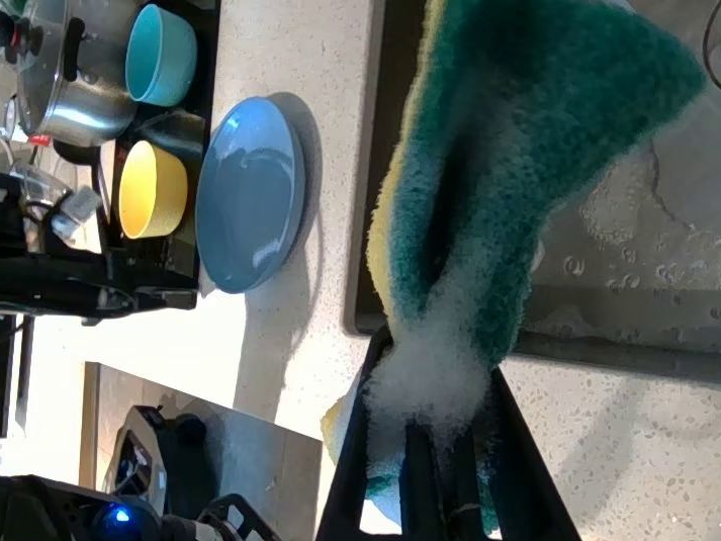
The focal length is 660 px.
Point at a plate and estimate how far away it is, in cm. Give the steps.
Location: (252, 185)
Opposite edges: (239, 292), (262, 99)
Span in the image = sqrt((262 - 239)^2 + (292 - 99)^2) = 194 px
Actual span: about 20.0 cm
Distance = focal length * actual span / span in the image = 660 * 20.0 / 194 = 68.0 cm
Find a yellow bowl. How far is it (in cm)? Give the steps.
Location: (153, 180)
Opposite edges: (153, 146), (153, 236)
Span in the image = 236 - 146 = 90 px
Actual span: about 10.8 cm
Distance = focal length * actual span / span in the image = 660 * 10.8 / 90 = 79.2 cm
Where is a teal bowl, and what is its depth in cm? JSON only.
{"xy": [162, 38], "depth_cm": 78.2}
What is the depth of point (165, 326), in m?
0.88
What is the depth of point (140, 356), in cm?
94.5
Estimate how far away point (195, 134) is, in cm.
82.7
